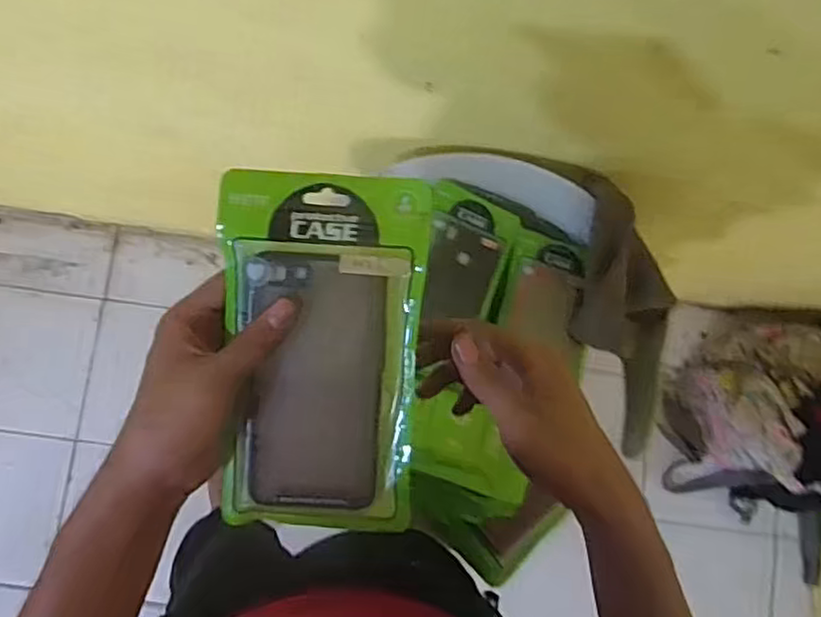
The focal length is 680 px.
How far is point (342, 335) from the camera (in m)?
0.378
